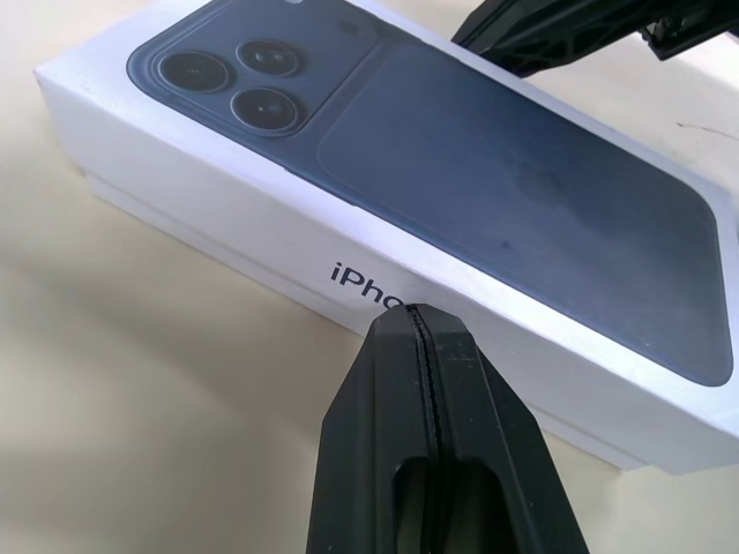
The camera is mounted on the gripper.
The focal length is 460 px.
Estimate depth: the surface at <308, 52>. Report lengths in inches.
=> Close to 4.5 in.
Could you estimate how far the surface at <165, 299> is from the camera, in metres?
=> It's about 0.111 m away.
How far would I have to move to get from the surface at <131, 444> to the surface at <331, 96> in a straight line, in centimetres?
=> That's roughly 8.9 cm.
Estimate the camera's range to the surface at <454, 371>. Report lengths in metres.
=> About 0.069 m from the camera.
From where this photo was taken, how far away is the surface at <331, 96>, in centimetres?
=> Somewhere near 10.8 cm.
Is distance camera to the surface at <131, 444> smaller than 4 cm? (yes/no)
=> no
